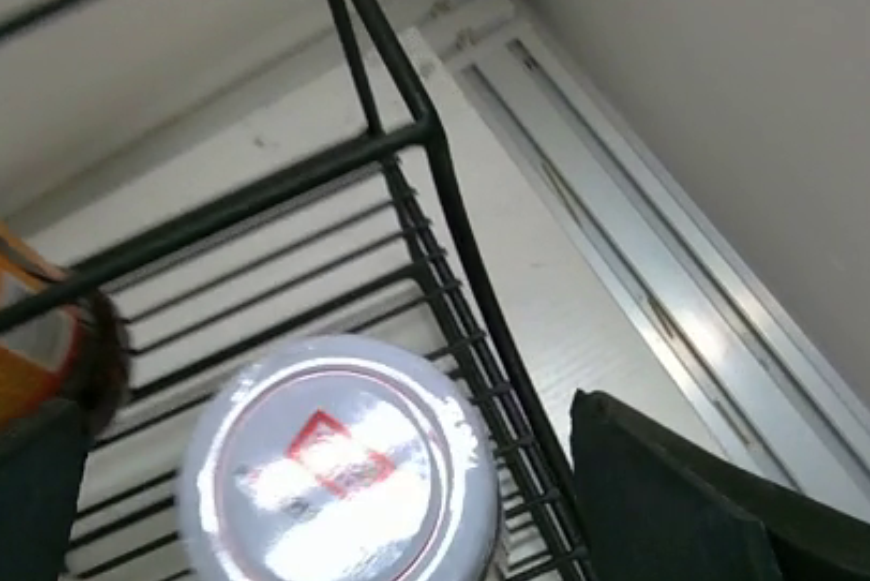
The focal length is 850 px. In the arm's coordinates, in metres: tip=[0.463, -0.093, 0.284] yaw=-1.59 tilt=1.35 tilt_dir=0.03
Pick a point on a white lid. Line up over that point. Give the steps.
White lid: pixel (339, 481)
Spot straight below the gripper: (345, 440)
Offset right in the picture ≈ -0.002 m
Offset up in the picture ≈ -0.007 m
Picture right, in the arm's axes = (cos(yaw), sin(yaw)) = (cos(-1.59), sin(-1.59)) = (-0.019, -1.000)
Picture up, in the arm's axes = (-sin(yaw), cos(yaw)) = (1.000, -0.019)
Move = offset right * picture right + offset up * picture up = -0.002 * (-0.019, -1.000) + (-0.007) * (1.000, -0.019) = (-0.007, 0.002) m
Target = tip + move = (0.463, -0.093) + (-0.007, 0.002) = (0.456, -0.091) m
Distance to move = sqrt((-0.007)^2 + 0.002^2) = 0.007 m
Already lined up (within 0.02 m)? 0.007 < 0.02, so yes
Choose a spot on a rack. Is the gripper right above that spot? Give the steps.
Rack: pixel (324, 245)
Spot straight below the gripper: (345, 440)
Offset right in the picture ≈ -0.062 m
Offset up in the picture ≈ 0.181 m
Picture right, in the arm's axes = (cos(yaw), sin(yaw)) = (cos(-1.59), sin(-1.59)) = (-0.019, -1.000)
Picture up, in the arm's axes = (-sin(yaw), cos(yaw)) = (1.000, -0.019)
Move = offset right * picture right + offset up * picture up = -0.062 * (-0.019, -1.000) + 0.181 * (1.000, -0.019) = (0.182, 0.059) m
Target = tip + move = (0.463, -0.093) + (0.182, 0.059) = (0.645, -0.034) m
Distance to move = sqrt(0.182^2 + 0.059^2) = 0.191 m
Lined up (within 0.02 m)? 0.191 >= 0.02, so no
